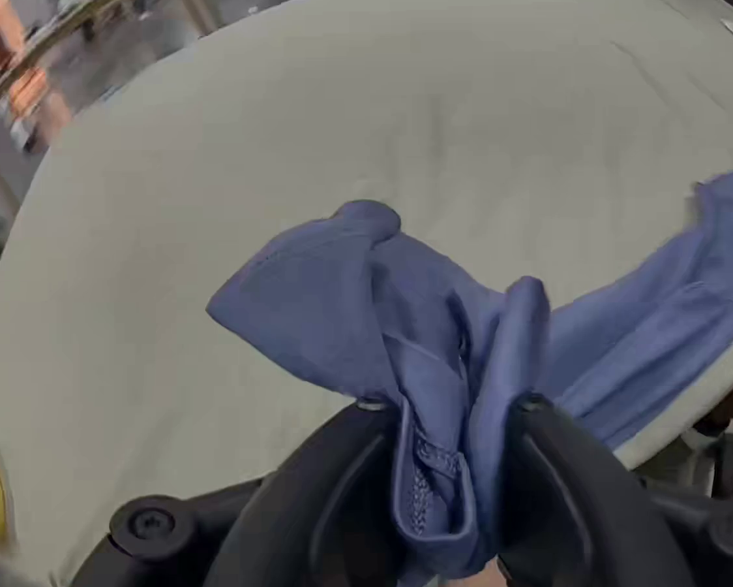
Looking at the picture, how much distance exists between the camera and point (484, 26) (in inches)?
19.39

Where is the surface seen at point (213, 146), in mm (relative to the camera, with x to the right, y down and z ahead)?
(-244, -210, 515)

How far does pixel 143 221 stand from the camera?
0.485m

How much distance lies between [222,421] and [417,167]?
31.7 cm

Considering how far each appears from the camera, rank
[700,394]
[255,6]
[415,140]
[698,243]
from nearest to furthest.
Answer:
[700,394]
[698,243]
[415,140]
[255,6]

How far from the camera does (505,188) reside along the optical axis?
1.092 ft

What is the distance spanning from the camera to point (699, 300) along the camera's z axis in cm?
20.7

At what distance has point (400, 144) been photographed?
400mm

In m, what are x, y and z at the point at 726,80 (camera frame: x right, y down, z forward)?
(0.535, -0.302, 0.302)

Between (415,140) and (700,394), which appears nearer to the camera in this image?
(700,394)

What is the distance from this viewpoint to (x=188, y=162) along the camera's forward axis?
517mm

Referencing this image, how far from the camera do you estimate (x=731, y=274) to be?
20.7 cm

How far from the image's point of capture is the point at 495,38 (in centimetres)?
46.5

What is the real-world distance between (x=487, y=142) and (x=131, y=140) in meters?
0.698

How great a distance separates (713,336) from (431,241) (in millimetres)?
257

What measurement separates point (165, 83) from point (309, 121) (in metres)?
0.561

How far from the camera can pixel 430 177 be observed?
1.198 ft

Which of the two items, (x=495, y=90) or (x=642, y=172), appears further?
(x=495, y=90)

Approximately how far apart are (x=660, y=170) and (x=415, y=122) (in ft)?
0.963

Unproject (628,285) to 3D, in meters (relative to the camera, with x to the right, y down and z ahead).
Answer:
(0.197, 0.001, 0.234)

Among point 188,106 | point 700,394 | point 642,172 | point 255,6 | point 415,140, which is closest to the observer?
point 700,394

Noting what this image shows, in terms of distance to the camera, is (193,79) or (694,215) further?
(193,79)

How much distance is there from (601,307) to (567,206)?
125 millimetres
